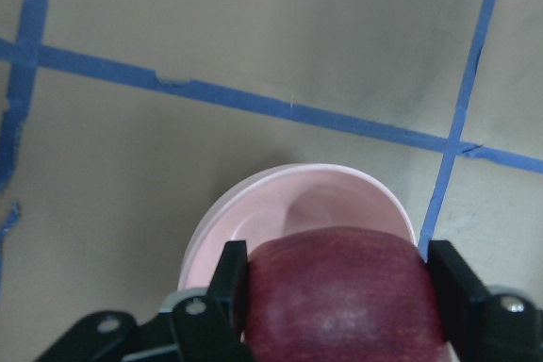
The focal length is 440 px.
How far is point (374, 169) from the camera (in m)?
0.27
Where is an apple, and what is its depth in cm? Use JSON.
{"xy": [342, 311], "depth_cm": 13.0}
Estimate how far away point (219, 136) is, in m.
0.23
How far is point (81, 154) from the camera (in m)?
0.21
